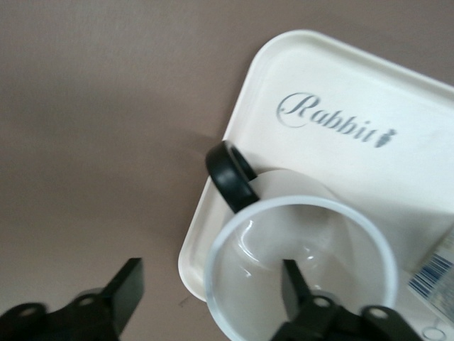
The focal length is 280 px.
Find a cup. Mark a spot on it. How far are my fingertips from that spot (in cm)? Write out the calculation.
Where the fingertips would meet: at (212, 277), depth ≈ 16.4 cm
Cup: at (284, 217), depth ≈ 21.8 cm
Forward = object depth − fingertip depth = 21.8 − 16.4 = 5.4 cm
Right of the fingertips ≈ 5.4 cm
Down from the fingertips ≈ -2.8 cm
Straight-line distance = √(forward² + right² + down²) = √(5.4² + 5.4² + (-2.8)²) = 8.1 cm
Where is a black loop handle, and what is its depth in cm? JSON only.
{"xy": [230, 172], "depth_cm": 14.5}
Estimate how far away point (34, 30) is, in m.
0.207
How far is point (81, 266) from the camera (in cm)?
24.5
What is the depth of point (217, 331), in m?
0.249
